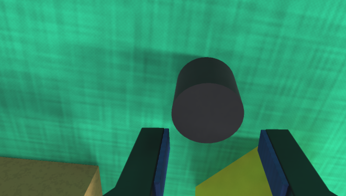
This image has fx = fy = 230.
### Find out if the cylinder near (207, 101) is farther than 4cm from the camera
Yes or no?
Yes

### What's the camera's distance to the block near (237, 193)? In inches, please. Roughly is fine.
It's roughly 4in from the lens.

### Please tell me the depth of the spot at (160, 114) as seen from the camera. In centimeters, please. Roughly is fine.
It's 11cm away.

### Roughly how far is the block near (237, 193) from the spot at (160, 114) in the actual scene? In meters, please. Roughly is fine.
Just about 0.05m.

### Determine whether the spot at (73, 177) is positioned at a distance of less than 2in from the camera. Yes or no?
No

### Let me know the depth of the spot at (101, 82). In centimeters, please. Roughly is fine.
Maybe 11cm.

